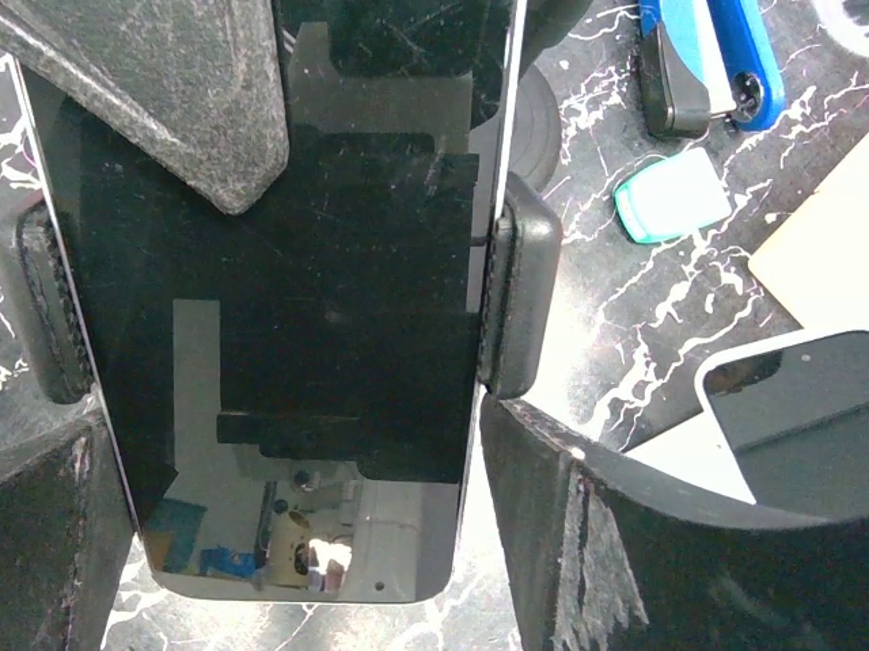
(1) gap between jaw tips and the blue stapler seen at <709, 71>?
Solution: Something like 0.324m.
